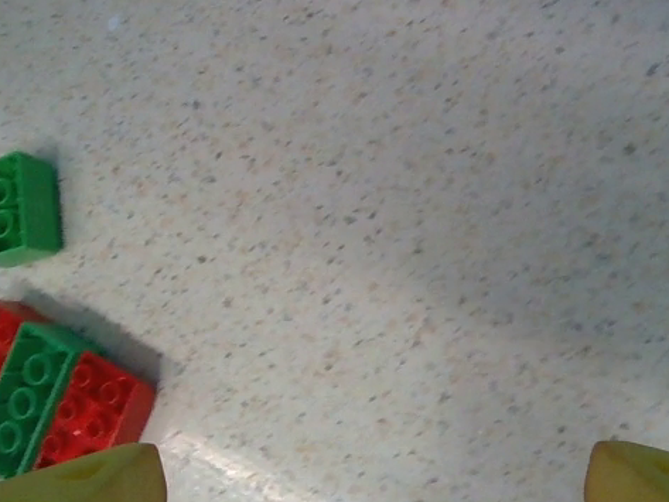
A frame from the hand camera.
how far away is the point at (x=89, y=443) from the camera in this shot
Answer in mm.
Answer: 233 millimetres.
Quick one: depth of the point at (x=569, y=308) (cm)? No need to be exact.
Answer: 20 centimetres.
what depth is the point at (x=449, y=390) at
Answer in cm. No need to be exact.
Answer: 21 centimetres.
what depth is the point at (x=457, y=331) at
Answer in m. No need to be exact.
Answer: 0.21 metres.
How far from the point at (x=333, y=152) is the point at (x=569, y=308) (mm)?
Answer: 115 millimetres.
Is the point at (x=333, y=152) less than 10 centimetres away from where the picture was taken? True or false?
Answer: False.
